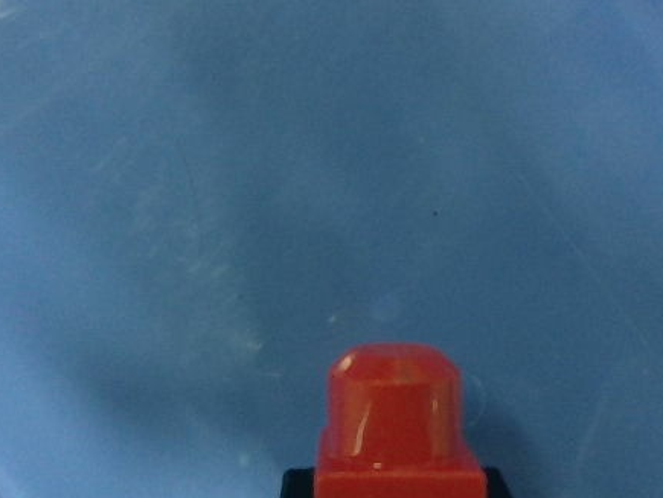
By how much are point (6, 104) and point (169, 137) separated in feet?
0.133

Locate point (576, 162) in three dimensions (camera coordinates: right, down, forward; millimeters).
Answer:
(62, -22, 179)

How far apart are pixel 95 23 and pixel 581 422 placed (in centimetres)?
15.8

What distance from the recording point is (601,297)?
0.180 m

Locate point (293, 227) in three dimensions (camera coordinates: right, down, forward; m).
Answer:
(-0.010, -0.005, 0.178)

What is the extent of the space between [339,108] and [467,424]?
8.7 centimetres

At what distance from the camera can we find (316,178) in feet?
0.584

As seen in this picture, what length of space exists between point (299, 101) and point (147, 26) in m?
0.042

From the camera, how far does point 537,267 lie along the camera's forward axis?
0.590 feet

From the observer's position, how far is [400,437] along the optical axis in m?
0.131

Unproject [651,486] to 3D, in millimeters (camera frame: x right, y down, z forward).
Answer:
(83, 62, 182)

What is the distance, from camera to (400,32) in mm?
177

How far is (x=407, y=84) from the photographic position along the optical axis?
7.00 inches

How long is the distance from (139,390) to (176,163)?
58 millimetres

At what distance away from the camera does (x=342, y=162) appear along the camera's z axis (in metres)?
0.178

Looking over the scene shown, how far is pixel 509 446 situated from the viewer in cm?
18.1

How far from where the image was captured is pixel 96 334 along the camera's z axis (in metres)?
0.177
